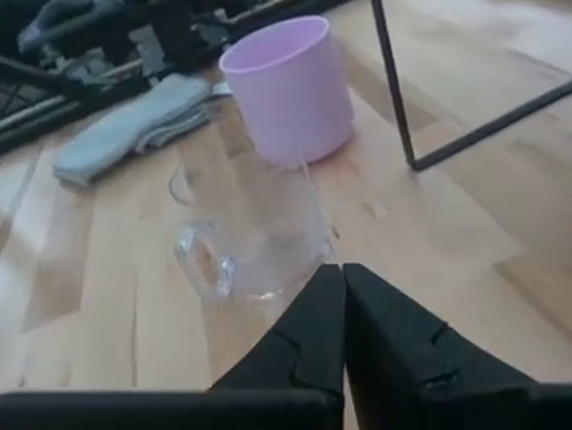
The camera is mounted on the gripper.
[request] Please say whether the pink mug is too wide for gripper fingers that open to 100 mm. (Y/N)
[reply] N
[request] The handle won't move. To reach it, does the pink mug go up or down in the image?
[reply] down
